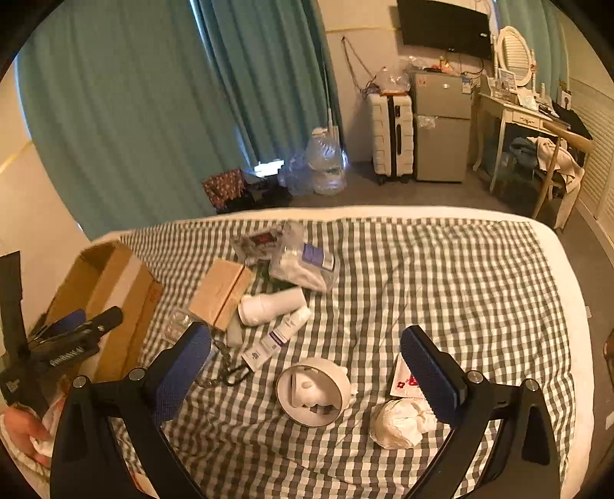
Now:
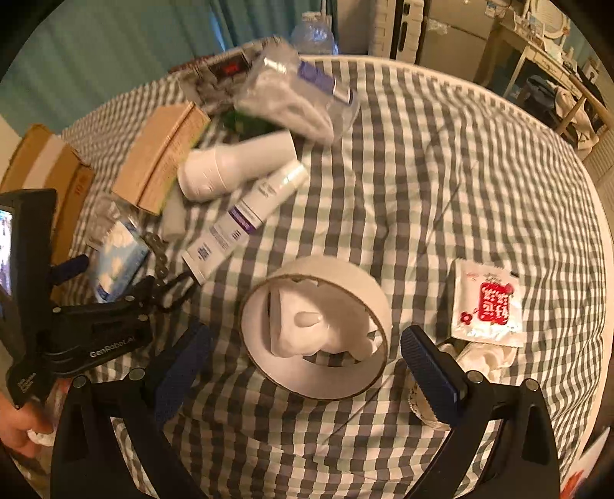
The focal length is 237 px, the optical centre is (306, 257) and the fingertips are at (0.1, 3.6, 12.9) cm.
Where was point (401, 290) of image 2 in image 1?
[363, 373]
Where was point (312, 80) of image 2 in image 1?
[310, 260]
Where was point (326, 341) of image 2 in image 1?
[318, 397]
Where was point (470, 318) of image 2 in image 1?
[403, 385]
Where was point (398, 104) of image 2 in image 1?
[367, 257]
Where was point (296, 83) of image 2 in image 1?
[302, 261]
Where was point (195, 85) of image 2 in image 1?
[241, 246]
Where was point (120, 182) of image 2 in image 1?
[196, 306]
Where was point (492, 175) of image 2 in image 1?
[434, 290]
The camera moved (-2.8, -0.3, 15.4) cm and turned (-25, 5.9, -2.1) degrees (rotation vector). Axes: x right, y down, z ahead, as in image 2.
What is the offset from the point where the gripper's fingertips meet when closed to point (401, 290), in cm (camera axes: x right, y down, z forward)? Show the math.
Same point in image 1: (363, 373)
Lens distortion: noticeable, but triangulation still works here
Without the rotation = (363, 373) rotated by (25, -5.9, 2.1) degrees = (331, 262)
Disparity in x = 331 - 401 = -70 px
Pixels from centre = 331 - 306 = 25 px
Depth = (focal length * move right - pixels from centre * move ahead) / disparity = (237 * (-2.8) - 25 * 15.4) / (-70) = (-663.6 - 385) / (-70) = -1048.6 / (-70) = 15.0 cm
Right of the camera ≈ 6.4 cm
Down from the camera ≈ 2.2 cm
Offset = (right, down, depth) - fingertips = (6.4, 2.2, 15.0) - (0.1, 3.6, 12.9) = (6.3, -1.4, 2.1) cm
If I closed now, would that point be between the fingertips? no
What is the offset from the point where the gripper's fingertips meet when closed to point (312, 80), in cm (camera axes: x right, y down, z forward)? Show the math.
Same point in image 1: (310, 260)
Lens distortion: too large to triangulate
Depth ≈ 14.0 cm
Right of the camera ≈ 0.4 cm
Down from the camera ≈ -13.1 cm
Offset = (right, down, depth) - fingertips = (0.4, -13.1, 14.0) - (0.1, 3.6, 12.9) = (0.3, -16.7, 1.1) cm
If I closed now, would that point be between the fingertips? no
